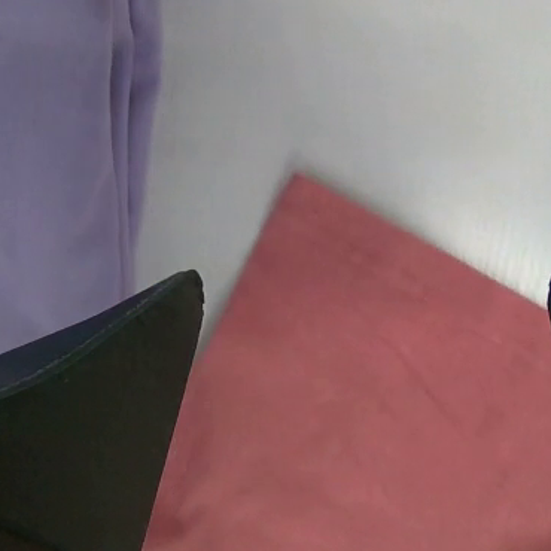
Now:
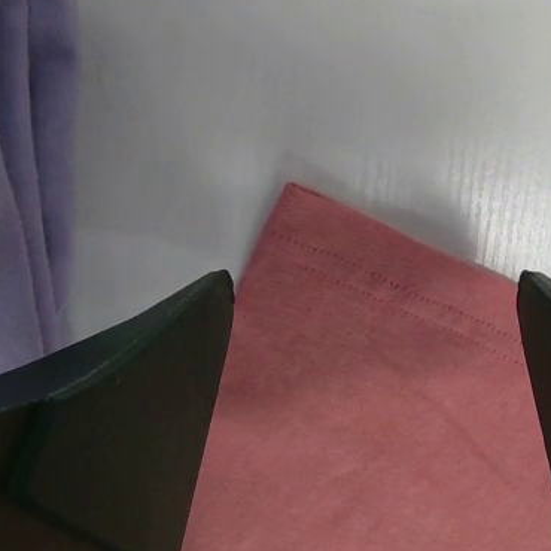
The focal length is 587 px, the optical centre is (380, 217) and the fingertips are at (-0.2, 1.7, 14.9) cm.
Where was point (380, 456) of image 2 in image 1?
[352, 388]
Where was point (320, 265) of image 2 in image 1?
[315, 235]
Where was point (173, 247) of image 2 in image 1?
[206, 214]
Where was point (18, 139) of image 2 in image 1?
[119, 156]
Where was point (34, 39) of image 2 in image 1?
[135, 76]
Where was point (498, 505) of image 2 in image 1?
[443, 438]
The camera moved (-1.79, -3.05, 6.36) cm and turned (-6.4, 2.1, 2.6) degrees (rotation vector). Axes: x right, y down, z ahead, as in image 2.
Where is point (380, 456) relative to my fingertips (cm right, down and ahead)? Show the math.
Same point in image 1: (352, 388)
Lens distortion: small
Without the rotation = (352, 388) rotated by (6.4, -2.1, -2.6) degrees = (338, 321)
Parallax in y = 321 - 456 = -135 px
Pixels from centre = 321 - 217 = 104 px
Depth = (focal length · move down - pixels from centre · move ahead) / parallax = (587 · (-3.05) - 104 · 6.36) / (-135) = (-1790.35 - 661.44) / (-135) = -2451.79 / (-135) = 18.2 cm
Right of the camera = (x - centre x) · depth / focal length = (380 - 380) · 18.2 / 587 = 0.0 cm
Down from the camera = (y - centre y) · depth / focal length = (456 - 217) · 18.2 / 587 = 7.4 cm
Offset = (right, down, depth) - fingertips = (0.0, 7.4, 18.2) - (-0.2, 1.7, 14.9) = (0.2, 5.7, 3.3) cm
Between the fingers? no
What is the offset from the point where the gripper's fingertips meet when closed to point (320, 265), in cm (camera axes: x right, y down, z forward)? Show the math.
Same point in image 1: (315, 235)
Lens distortion: small
Without the rotation = (315, 235) rotated by (6.4, -2.1, -2.6) degrees = (292, 173)
Parallax in y = 173 - 265 = -92 px
Pixels from centre = 173 - 217 = -44 px
Depth = (focal length · move down - pixels from centre · move ahead) / parallax = (587 · (-3.05) - (-44) · 6.36) / (-92) = (-1790.35 - (-279.84)) / (-92) = -1510.51 / (-92) = 16.4 cm
Right of the camera = (x - centre x) · depth / focal length = (320 - 380) · 16.4 / 587 = -1.7 cm
Down from the camera = (y - centre y) · depth / focal length = (265 - 217) · 16.4 / 587 = 1.3 cm
Offset = (right, down, depth) - fingertips = (-1.7, 1.3, 16.4) - (-0.2, 1.7, 14.9) = (-1.5, -0.4, 1.5) cm
Between the fingers? maybe
